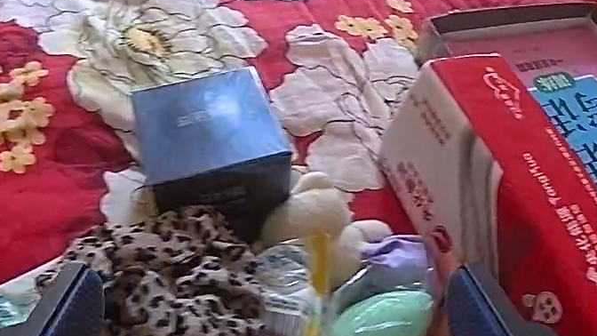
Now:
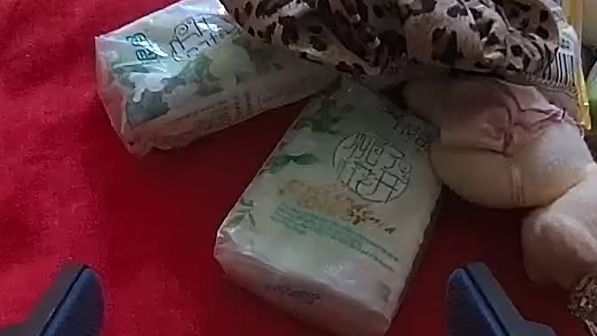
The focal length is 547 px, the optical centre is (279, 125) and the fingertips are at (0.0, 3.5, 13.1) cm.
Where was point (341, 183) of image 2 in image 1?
out of view
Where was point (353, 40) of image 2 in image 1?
[112, 329]
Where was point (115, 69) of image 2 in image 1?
out of view
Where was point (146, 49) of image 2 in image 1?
[4, 309]
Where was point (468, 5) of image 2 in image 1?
[176, 313]
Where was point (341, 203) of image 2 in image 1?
out of view
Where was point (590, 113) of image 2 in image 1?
out of view
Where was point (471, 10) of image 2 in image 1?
[176, 318]
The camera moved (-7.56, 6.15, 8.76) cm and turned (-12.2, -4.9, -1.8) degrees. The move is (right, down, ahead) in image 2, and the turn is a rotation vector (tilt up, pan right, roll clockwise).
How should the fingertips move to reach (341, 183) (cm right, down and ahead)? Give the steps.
Match in image 1: out of view, so can't triangulate
Depth ≈ 15.6 cm
Right of the camera = (x − centre x) × depth / focal length = (341 − 279) × 15.6 / 547 = 1.8 cm
Down from the camera = (y − centre y) × depth / focal length = (183 − 125) × 15.6 / 547 = 1.7 cm
Offset = (right, down, depth) − fingertips = (1.8, 1.7, 15.6) − (0.0, 3.5, 13.1) = (1.8, -1.8, 2.5) cm
Between the fingers? no
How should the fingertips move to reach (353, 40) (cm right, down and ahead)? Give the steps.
Match in image 1: (112, 329)
Lens distortion: too large to triangulate
Depth ≈ 14.9 cm
Right of the camera = (x − centre x) × depth / focal length = (353 − 279) × 14.9 / 547 = 2.0 cm
Down from the camera = (y − centre y) × depth / focal length = (40 − 125) × 14.9 / 547 = -2.3 cm
Offset = (right, down, depth) − fingertips = (2.0, -2.3, 14.9) − (0.0, 3.5, 13.1) = (2.0, -5.8, 1.8) cm
Between the fingers? no
